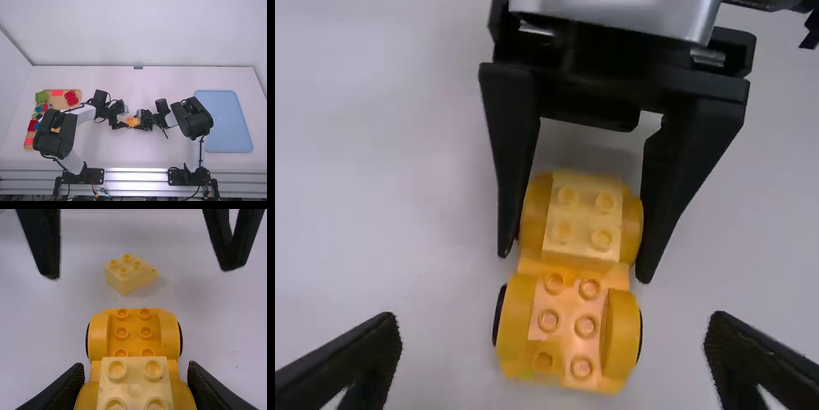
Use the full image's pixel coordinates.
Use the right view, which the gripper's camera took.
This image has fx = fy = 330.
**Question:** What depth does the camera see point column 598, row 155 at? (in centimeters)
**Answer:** It's about 20.1 cm away.

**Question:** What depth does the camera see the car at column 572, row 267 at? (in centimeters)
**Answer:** It's about 14.6 cm away.

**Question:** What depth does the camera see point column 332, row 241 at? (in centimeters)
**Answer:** It's about 16.7 cm away.

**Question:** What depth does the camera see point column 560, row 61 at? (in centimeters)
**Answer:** It's about 12.2 cm away.

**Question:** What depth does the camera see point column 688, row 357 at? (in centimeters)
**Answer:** It's about 15.7 cm away.

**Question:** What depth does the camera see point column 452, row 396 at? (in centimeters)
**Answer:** It's about 14.3 cm away.

